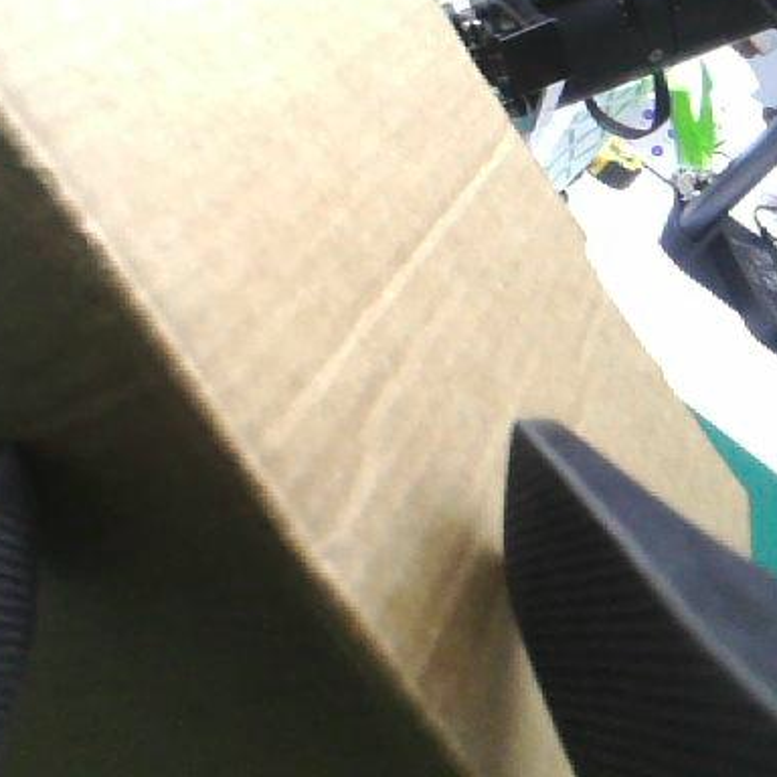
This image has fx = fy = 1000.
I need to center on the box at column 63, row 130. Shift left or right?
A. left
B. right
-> A.
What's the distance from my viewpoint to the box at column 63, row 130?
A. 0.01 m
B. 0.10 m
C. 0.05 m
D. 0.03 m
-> B.
